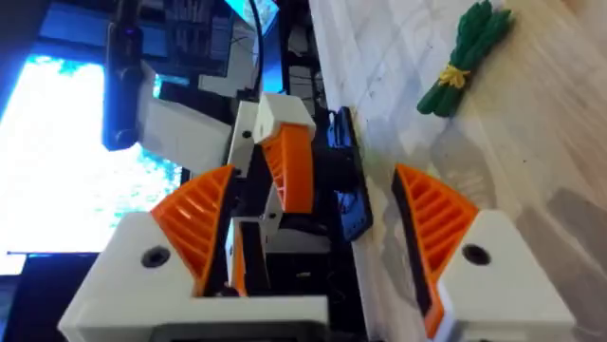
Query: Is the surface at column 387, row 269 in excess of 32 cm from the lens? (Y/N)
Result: Y
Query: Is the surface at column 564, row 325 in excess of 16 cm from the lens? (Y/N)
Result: N
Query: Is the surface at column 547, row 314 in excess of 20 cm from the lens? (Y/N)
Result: N
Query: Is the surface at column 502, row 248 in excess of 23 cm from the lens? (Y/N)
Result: N
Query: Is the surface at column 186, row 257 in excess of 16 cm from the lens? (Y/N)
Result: N
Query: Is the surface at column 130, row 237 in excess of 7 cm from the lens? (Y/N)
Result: Y
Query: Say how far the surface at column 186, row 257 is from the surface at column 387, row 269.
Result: About 33.6 cm
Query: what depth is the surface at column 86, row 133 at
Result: About 312.5 cm
